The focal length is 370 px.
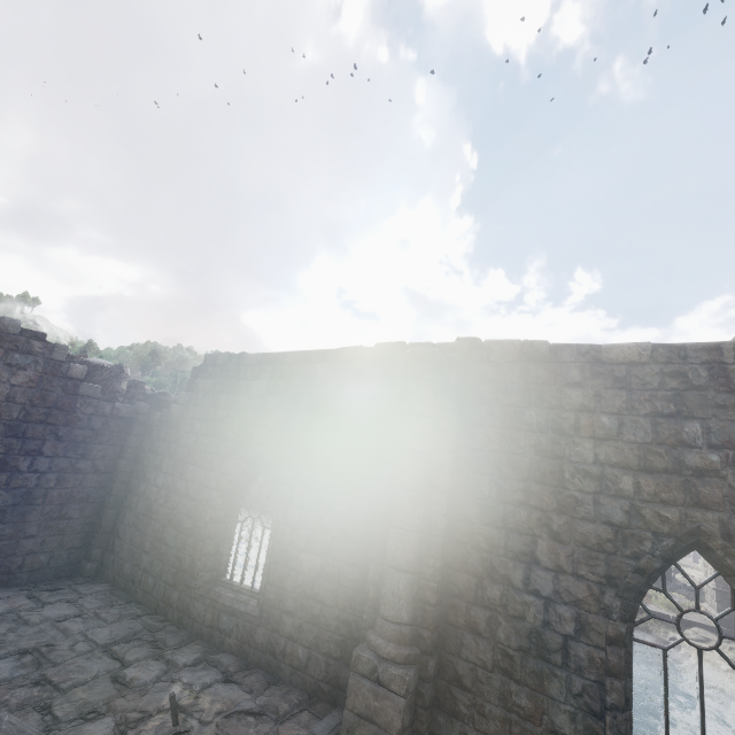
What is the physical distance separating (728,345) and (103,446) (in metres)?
14.6

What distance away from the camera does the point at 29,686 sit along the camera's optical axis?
6246 millimetres

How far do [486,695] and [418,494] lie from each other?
3.07 meters

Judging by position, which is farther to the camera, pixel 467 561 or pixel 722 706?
pixel 722 706

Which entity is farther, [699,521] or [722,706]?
[722,706]

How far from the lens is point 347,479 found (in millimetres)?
7766

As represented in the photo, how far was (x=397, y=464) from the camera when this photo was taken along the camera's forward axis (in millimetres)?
6809

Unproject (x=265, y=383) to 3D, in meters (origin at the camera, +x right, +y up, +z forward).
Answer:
(-2.62, -0.40, 9.48)

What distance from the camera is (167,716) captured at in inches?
235

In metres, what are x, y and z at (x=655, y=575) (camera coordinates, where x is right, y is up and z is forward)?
(4.13, -2.99, 5.28)

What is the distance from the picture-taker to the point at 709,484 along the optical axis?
509 cm

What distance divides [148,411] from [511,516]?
11065 millimetres

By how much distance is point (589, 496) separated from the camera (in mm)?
5707

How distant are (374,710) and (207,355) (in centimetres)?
924

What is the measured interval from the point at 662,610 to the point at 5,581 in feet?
121

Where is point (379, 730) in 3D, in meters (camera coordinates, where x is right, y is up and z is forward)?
(0.18, -5.45, 5.51)

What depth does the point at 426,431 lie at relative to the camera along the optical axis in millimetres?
6711

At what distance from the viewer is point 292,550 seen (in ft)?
26.0

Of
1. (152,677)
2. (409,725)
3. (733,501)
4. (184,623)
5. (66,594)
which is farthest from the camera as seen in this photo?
(66,594)

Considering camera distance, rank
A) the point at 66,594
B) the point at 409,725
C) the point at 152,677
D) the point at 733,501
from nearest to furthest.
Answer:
1. the point at 733,501
2. the point at 409,725
3. the point at 152,677
4. the point at 66,594

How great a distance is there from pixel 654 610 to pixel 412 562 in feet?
102

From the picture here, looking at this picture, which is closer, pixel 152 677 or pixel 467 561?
pixel 467 561

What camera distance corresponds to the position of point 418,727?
5.71 meters
